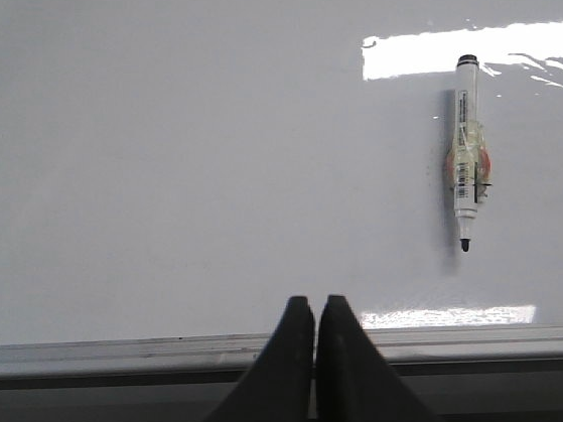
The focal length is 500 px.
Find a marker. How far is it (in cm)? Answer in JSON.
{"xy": [469, 164], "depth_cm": 32.7}
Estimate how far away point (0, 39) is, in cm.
38.5
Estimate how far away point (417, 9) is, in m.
0.39
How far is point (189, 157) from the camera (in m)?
0.35
